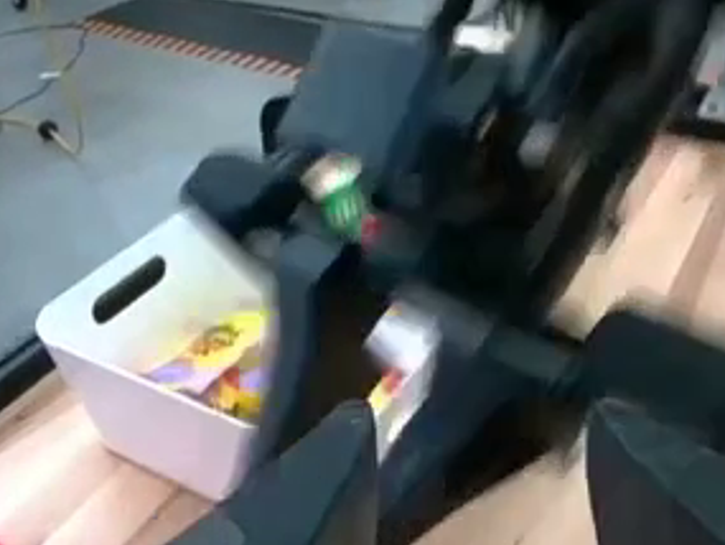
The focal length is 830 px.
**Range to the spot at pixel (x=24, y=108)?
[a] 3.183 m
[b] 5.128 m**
a

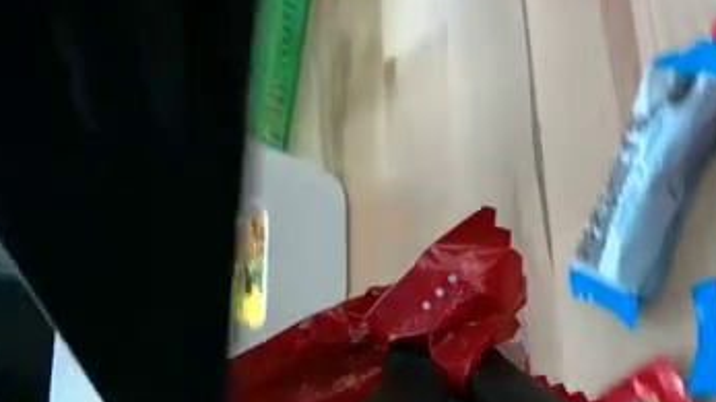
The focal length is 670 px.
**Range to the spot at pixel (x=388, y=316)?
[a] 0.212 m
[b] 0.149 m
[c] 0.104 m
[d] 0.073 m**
c

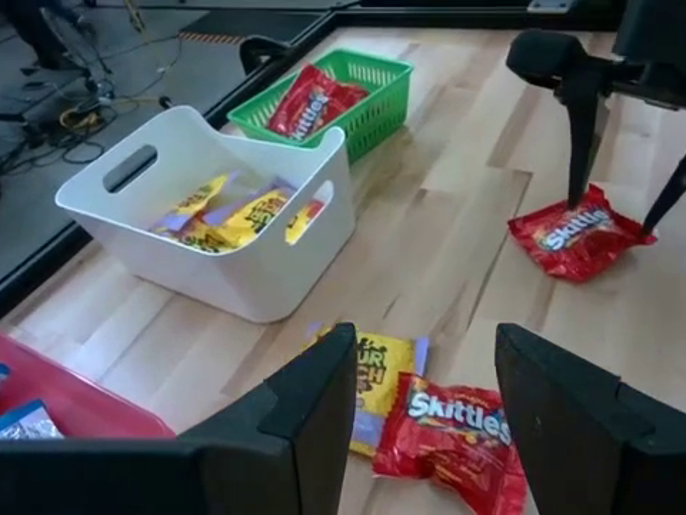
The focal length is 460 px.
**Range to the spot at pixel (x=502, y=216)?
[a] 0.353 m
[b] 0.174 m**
a

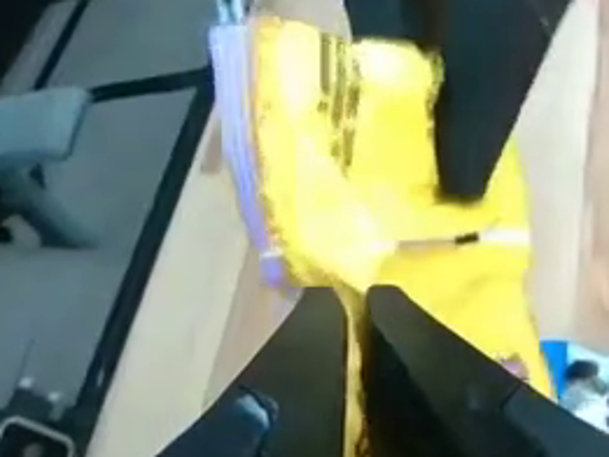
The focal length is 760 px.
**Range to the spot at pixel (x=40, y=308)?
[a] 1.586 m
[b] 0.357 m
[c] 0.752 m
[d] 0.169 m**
c

